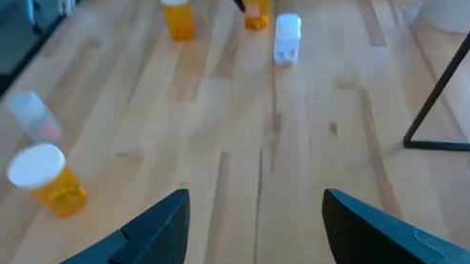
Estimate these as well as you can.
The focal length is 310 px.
Moving the white cap near (x=37, y=164) the greatest distance sideways to touch a side border, which border, right or left, would it touch?
right
If you trim the photo inward from its right edge, which gets cut off first, the white bottle near (x=288, y=22) or the white cap near (x=37, y=164)?
the white bottle
Sorting items by how far they are from the camera, closest first, does the white cap near (x=37, y=164) come after the white bottle near (x=288, y=22)?
no
If a depth cutoff kept only the closer of the white bottle near (x=288, y=22) and the white cap near (x=37, y=164), would the white bottle near (x=288, y=22) be kept?
no
